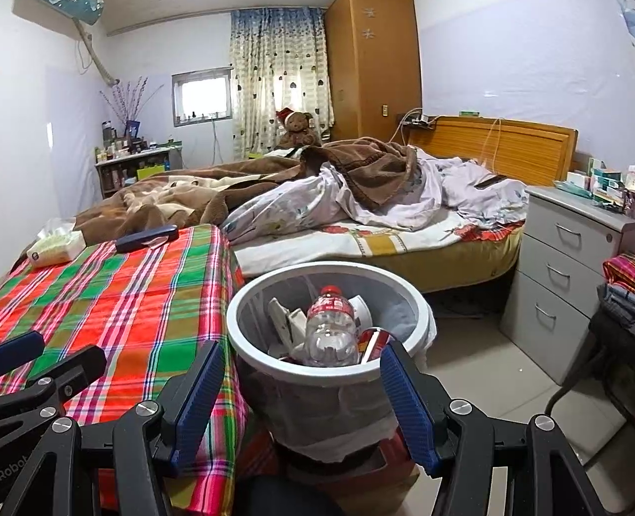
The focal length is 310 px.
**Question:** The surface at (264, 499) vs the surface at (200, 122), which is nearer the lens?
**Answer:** The surface at (264, 499) is the nearer one.

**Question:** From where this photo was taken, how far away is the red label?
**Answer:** About 358 mm.

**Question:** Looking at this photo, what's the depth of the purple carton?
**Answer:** I can't tell, because I don't see any purple carton.

